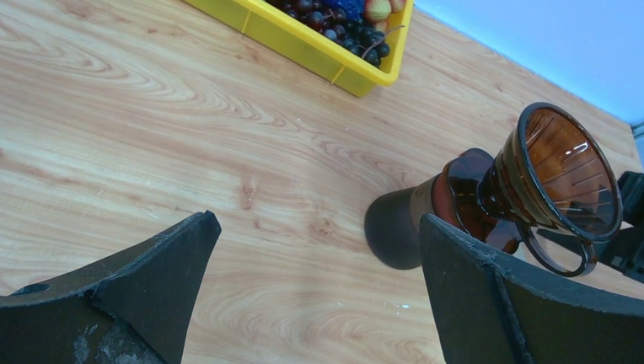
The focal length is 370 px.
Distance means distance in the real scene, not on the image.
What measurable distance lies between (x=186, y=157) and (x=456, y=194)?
25.3 cm

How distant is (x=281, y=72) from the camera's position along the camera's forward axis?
0.447 m

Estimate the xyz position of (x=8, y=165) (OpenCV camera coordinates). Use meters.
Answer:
(-0.257, -0.013, 0.291)

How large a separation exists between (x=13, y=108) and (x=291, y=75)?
0.279 m

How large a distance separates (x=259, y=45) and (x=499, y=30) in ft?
1.552

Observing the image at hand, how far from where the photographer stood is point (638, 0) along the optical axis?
1.928 ft

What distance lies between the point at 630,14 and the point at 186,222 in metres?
0.798

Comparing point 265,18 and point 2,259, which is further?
point 265,18

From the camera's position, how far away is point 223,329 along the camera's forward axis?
316mm

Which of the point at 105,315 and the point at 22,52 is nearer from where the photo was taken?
the point at 105,315

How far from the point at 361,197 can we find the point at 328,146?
7.2 centimetres

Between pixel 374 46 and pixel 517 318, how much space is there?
1.405 ft

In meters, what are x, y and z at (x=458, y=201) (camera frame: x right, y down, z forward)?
(0.112, 0.016, 0.300)

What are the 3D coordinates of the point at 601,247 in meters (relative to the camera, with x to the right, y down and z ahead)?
(0.301, 0.070, 0.394)

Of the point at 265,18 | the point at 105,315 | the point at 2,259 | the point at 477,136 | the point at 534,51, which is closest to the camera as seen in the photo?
the point at 105,315

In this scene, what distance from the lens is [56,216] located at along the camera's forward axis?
293mm

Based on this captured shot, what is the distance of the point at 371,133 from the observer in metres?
0.473

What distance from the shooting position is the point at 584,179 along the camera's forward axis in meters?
0.287

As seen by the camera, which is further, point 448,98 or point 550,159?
point 448,98

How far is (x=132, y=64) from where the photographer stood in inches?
14.50

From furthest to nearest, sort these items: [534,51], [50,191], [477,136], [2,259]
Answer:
[534,51]
[477,136]
[50,191]
[2,259]

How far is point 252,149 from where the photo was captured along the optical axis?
0.392m

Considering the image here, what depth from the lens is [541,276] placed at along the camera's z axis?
87 millimetres
